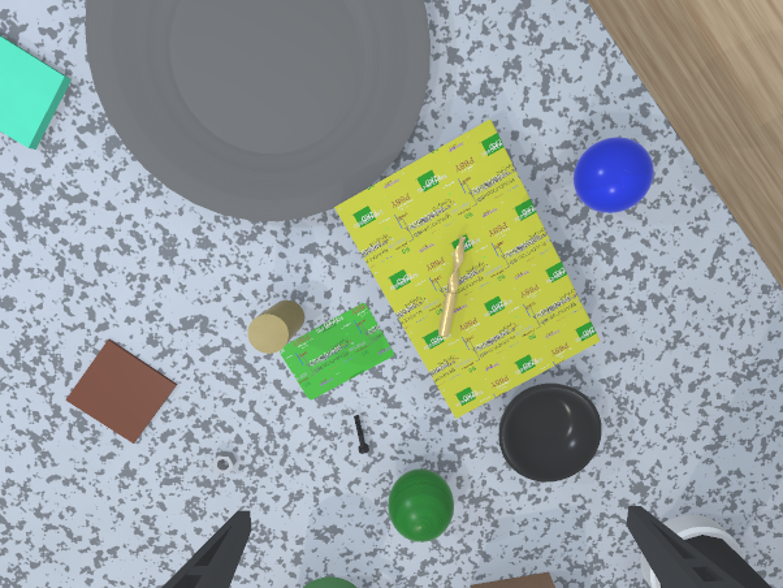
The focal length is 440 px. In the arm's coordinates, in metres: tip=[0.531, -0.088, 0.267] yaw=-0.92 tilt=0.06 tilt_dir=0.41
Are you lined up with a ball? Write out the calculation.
Ball: at (420, 505)
Where the gripper would land: (411, 318)
Gap right in the picture ≈ 0.007 m
Gap up in the picture ≈ -0.148 m
Picture right, in the arm's axes = (cos(yaw), sin(yaw)) = (cos(-0.92), sin(-0.92)) = (0.606, -0.796)
Picture up, in the arm's axes = (-sin(yaw), cos(yaw)) = (0.796, 0.606)
Move = gap right × picture right + gap up × picture up = 0.007 × (0.606, -0.796) + (-0.148) × (0.796, 0.606) = (-0.114, -0.095) m
Goal = tip + move = (0.531, -0.088) + (-0.114, -0.095) = (0.417, -0.183) m
Distance to move = √((-0.114)² + (-0.095)²) = 0.148 m
Lined up (within 0.02 m)? 0.148 ≥ 0.02, so no
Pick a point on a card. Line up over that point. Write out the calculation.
Card: at (337, 351)
Where the gripper would land: (411, 318)
Gap right in the picture ≈ -0.064 m
Gap up in the picture ≈ -0.036 m
Picture right, in the arm's axes = (cos(yaw), sin(yaw)) = (cos(-0.92), sin(-0.92)) = (0.606, -0.796)
Picture up, in the arm's axes = (-sin(yaw), cos(yaw)) = (0.796, 0.606)
Move = gap right × picture right + gap up × picture up = -0.064 × (0.606, -0.796) + (-0.036) × (0.796, 0.606) = (-0.067, 0.029) m
Goal = tip + move = (0.531, -0.088) + (-0.067, 0.029) = (0.464, -0.059) m
Distance to move = √((-0.067)² + 0.029²) = 0.073 m
Lined up already (within 0.02 m)? 0.073 ≥ 0.02, so no
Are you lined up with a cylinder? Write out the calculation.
Cylinder: at (276, 327)
Where the gripper would land: (411, 318)
Gap right in the picture ≈ -0.099 m
Gap up in the picture ≈ 0.000 m
Picture right, in the arm's axes = (cos(yaw), sin(yaw)) = (cos(-0.92), sin(-0.92)) = (0.606, -0.796)
Picture up, in the arm's axes = (-sin(yaw), cos(yaw)) = (0.796, 0.606)
Move = gap right × picture right + gap up × picture up = -0.099 × (0.606, -0.796) + 0.000 × (0.796, 0.606) = (-0.060, 0.079) m
Goal = tip + move = (0.531, -0.088) + (-0.060, 0.079) = (0.471, -0.009) m
Distance to move = √((-0.060)² + 0.079²) = 0.099 m
Lined up (within 0.02 m)? 0.099 ≥ 0.02, so no
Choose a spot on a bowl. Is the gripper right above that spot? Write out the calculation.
Bowl: at (549, 432)
Where the gripper would land: (411, 318)
Gap right in the picture ≈ 0.126 m
Gap up in the picture ≈ -0.112 m
Picture right, in the arm's axes = (cos(yaw), sin(yaw)) = (cos(-0.92), sin(-0.92)) = (0.606, -0.796)
Picture up, in the arm's axes = (-sin(yaw), cos(yaw)) = (0.796, 0.606)
Move = gap right × picture right + gap up × picture up = 0.126 × (0.606, -0.796) + (-0.112) × (0.796, 0.606) = (-0.013, -0.168) m
Goal = tip + move = (0.531, -0.088) + (-0.013, -0.168) = (0.518, -0.256) m
Distance to move = √((-0.013)² + (-0.168)²) = 0.169 m
Lined up (within 0.02 m)? 0.169 ≥ 0.02, so no
